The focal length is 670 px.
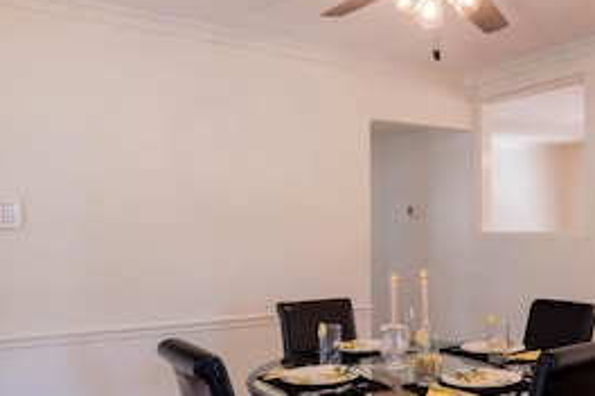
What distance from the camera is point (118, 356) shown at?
3870 mm

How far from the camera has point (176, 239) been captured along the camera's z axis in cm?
403

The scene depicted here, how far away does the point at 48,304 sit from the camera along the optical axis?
3.76 m

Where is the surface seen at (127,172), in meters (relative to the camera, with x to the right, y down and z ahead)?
(-0.86, -0.13, 3.93)

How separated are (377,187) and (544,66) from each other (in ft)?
7.50

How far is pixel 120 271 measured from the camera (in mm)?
3906

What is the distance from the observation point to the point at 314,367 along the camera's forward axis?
8.49ft

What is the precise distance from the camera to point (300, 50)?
4.35 m

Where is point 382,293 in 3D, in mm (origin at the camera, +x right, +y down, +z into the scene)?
(800, 891, 6159)

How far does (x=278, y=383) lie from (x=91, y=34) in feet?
7.58

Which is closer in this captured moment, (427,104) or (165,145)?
(165,145)

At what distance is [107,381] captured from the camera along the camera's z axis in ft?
12.6

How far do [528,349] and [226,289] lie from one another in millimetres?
1912

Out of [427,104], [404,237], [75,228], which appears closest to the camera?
[75,228]

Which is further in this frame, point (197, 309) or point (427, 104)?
point (427, 104)

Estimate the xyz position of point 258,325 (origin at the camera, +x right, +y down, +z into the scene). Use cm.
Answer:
(-21, 78, 418)

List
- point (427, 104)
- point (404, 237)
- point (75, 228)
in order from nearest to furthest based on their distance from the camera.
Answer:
point (75, 228) < point (427, 104) < point (404, 237)

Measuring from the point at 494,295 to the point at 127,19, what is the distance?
2.92 m

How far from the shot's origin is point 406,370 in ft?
8.41

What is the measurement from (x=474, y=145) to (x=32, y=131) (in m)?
2.87

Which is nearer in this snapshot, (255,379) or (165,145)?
(255,379)

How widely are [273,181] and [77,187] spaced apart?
3.50 feet

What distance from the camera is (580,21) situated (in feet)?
11.7
